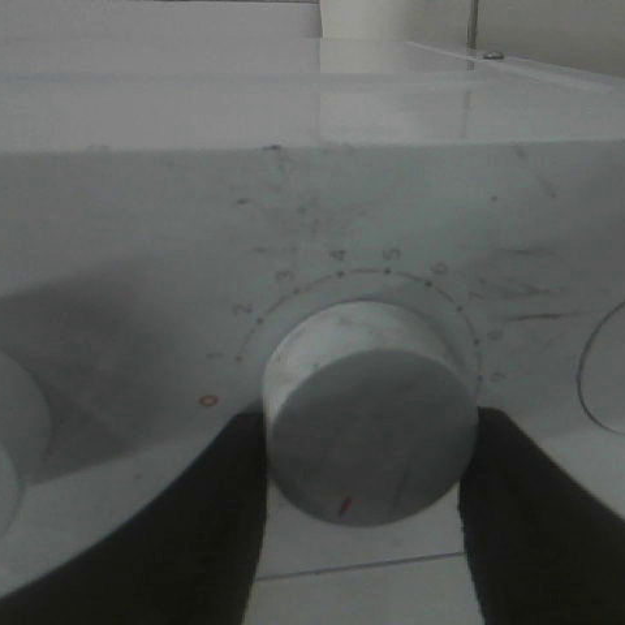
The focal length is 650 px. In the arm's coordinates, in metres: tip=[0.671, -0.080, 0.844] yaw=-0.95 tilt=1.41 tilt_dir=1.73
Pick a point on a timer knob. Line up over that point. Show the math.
Timer knob: pixel (369, 392)
Where the gripper would land: (362, 457)
Error right in the picture ≈ 0.016 m
Error up in the picture ≈ 0.013 m
Picture right, in the arm's axes = (cos(yaw), sin(yaw)) = (cos(-0.95), sin(-0.95)) = (0.582, -0.813)
Picture up, in the arm's axes = (-sin(yaw), cos(yaw)) = (0.813, 0.582)
Move = error right * picture right + error up * picture up = 0.016 * (0.582, -0.813) + 0.013 * (0.813, 0.582) = (0.020, -0.005) m
Goal = tip + move = (0.671, -0.080) + (0.020, -0.005) = (0.691, -0.085) m
Distance to move = sqrt(0.020^2 + (-0.005)^2) = 0.021 m
Lined up before moving (within 0.02 m)? 0.021 >= 0.02, so no
